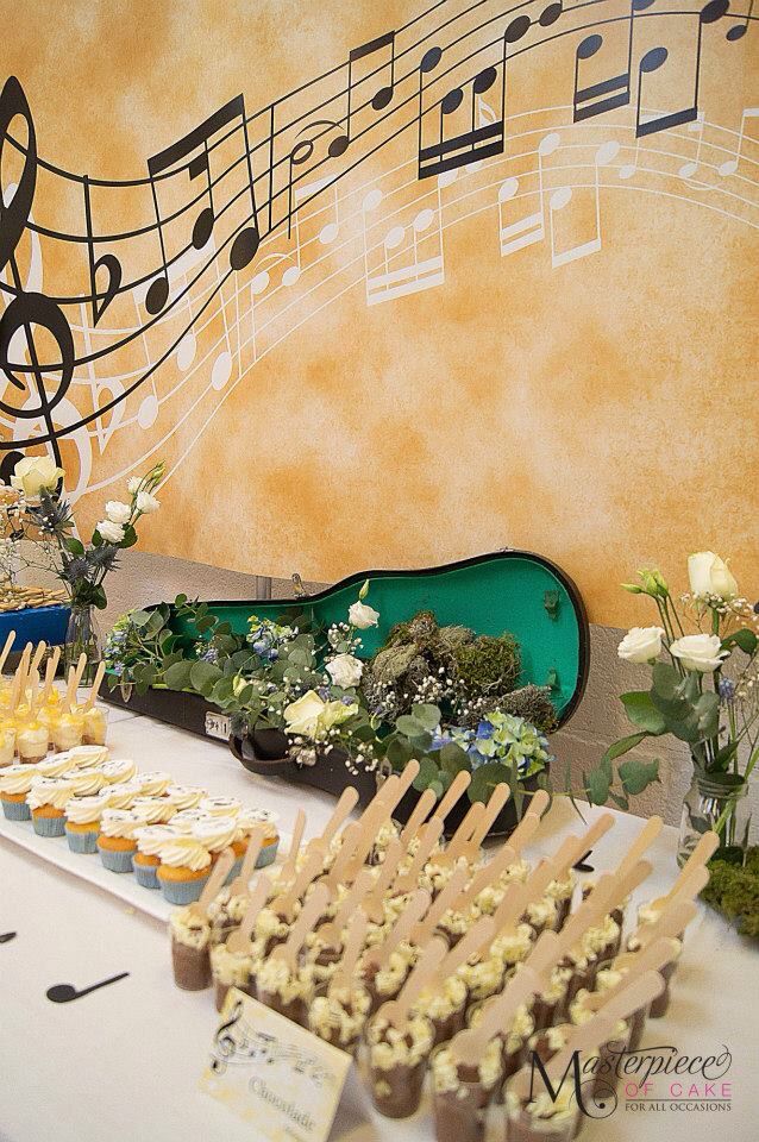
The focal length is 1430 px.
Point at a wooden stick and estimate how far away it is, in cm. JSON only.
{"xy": [414, 983], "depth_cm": 118.7}
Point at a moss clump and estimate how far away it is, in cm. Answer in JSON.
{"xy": [488, 664], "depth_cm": 181.2}
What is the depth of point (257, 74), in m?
2.190
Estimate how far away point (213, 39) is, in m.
2.243
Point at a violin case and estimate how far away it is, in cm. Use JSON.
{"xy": [397, 598], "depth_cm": 201.6}
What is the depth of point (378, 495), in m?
2.071
